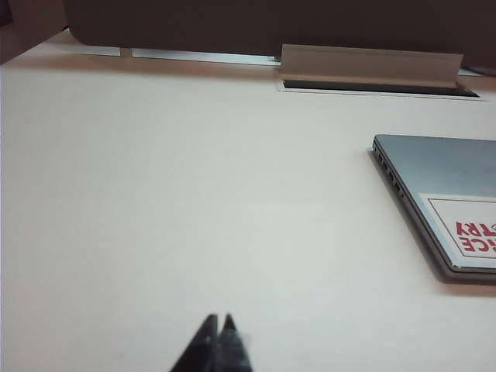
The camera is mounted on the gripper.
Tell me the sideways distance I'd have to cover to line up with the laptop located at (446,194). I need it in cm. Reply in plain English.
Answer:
My estimate is 20.0 cm right.
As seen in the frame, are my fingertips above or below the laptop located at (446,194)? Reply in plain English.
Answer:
In the frame, the fingertips are below the laptop located at (446,194).
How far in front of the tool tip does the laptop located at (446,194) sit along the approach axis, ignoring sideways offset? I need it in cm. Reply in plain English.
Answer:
24.5 cm.
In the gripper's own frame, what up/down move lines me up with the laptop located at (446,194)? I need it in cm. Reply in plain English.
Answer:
It's 10.0 cm down in the gripper's frame.
